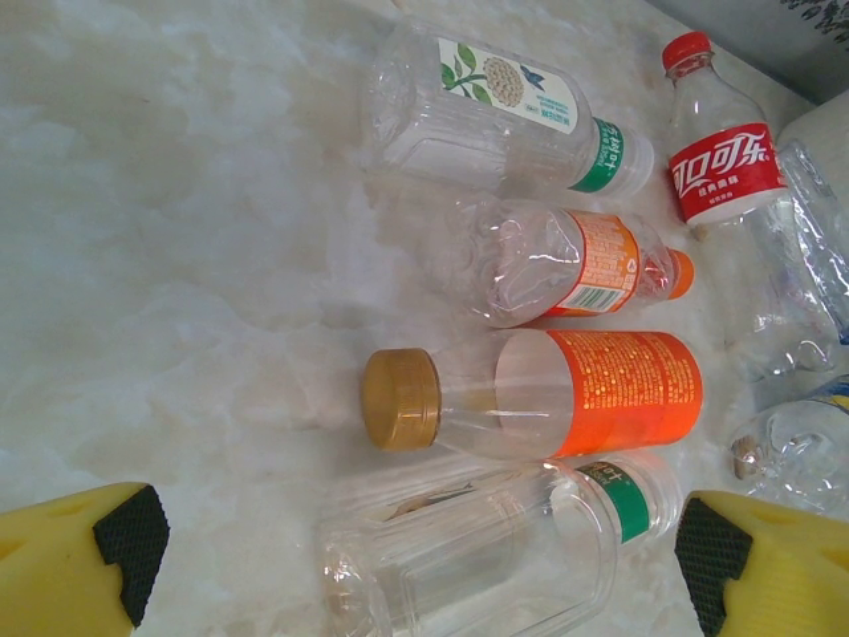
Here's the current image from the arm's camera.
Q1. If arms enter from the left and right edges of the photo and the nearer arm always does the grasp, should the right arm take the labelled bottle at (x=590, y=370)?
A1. yes

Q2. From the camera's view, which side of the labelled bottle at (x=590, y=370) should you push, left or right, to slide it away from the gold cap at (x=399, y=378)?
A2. left

